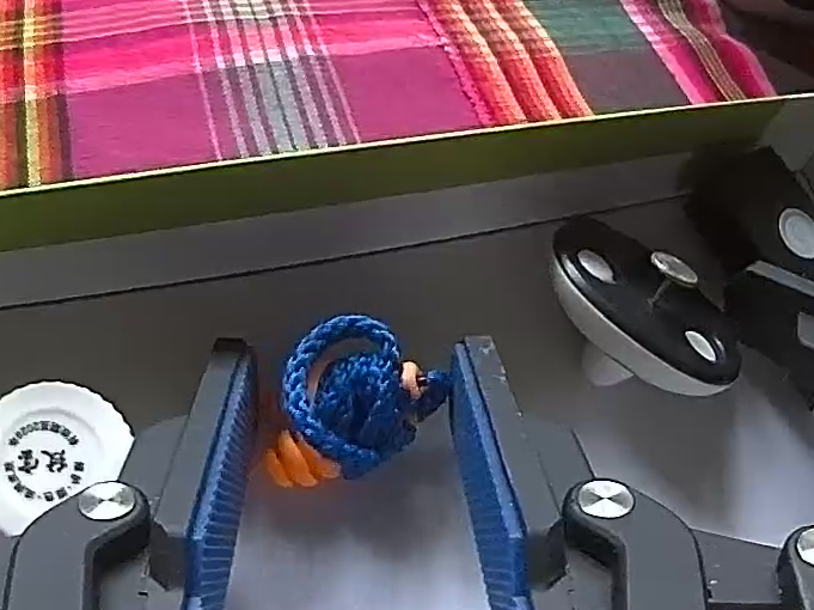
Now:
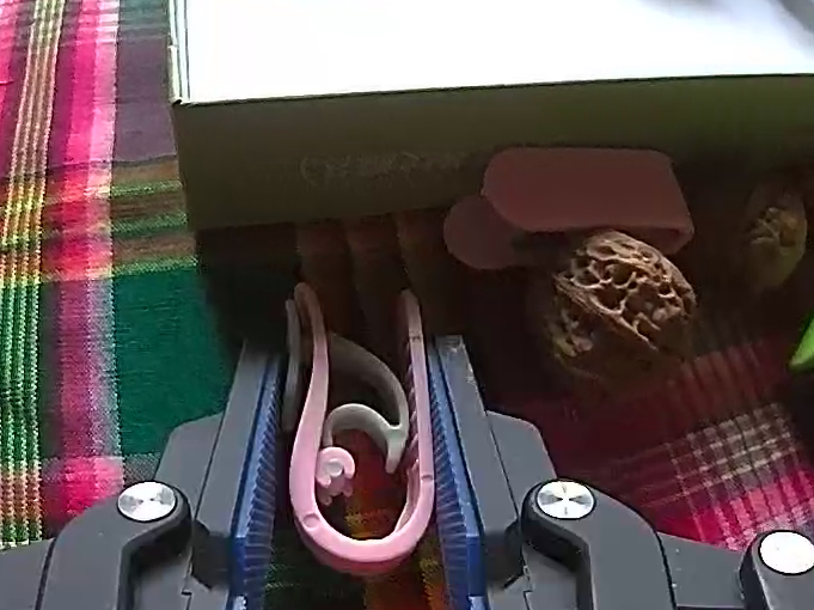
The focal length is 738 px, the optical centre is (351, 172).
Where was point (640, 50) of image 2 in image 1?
out of view
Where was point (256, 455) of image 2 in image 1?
on the gripper
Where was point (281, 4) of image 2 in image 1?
out of view
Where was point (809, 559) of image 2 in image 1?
on the gripper
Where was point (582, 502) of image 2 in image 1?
on the gripper
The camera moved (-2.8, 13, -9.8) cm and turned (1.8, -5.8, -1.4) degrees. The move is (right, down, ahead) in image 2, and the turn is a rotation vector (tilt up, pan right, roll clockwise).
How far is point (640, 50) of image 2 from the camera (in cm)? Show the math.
Same point in image 1: out of view, so can't triangulate
Estimated depth ≈ 18.9 cm
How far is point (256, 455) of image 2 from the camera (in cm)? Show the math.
Same point in image 1: it moves with the camera, so can't triangulate
Estimated depth ≈ 9.0 cm
